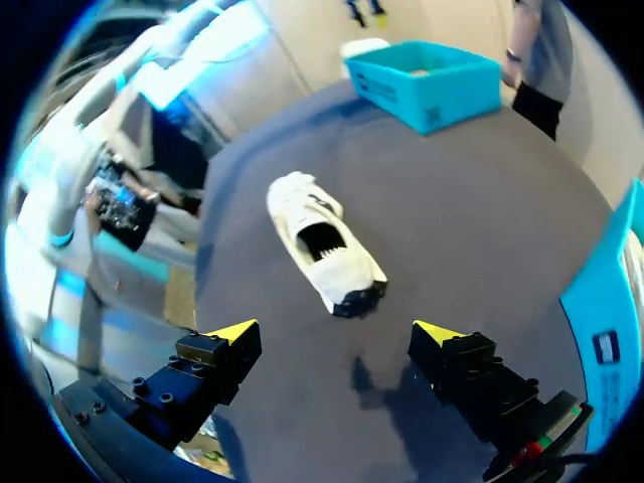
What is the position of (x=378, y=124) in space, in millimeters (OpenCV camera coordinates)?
(105, -307, 458)

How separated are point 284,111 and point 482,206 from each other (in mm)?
800

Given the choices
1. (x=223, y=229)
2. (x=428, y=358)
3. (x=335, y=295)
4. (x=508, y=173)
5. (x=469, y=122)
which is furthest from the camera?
(x=223, y=229)

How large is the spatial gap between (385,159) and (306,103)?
0.529 meters

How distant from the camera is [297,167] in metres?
0.486

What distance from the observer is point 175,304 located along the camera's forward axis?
5.481ft

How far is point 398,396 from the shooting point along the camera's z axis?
212 mm

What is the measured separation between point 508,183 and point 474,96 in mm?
242

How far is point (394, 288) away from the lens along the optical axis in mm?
281

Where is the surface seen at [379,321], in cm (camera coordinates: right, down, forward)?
(5.8, 9.9, 26.8)

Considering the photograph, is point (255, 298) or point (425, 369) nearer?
point (425, 369)

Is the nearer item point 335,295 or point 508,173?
point 335,295

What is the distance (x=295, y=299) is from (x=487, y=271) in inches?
11.59

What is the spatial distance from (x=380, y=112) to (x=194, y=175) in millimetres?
2146

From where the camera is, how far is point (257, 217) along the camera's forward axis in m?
0.455

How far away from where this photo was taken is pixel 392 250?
12.11 inches

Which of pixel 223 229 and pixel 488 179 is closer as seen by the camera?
pixel 488 179

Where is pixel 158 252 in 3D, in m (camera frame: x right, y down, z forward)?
(-1.131, 0.030, 0.994)

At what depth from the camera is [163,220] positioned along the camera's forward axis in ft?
3.412

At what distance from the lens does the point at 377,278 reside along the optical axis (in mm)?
279

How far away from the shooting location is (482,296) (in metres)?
0.229

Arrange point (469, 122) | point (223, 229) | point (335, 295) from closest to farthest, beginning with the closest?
point (335, 295) < point (469, 122) < point (223, 229)

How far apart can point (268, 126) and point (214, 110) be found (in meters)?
1.373
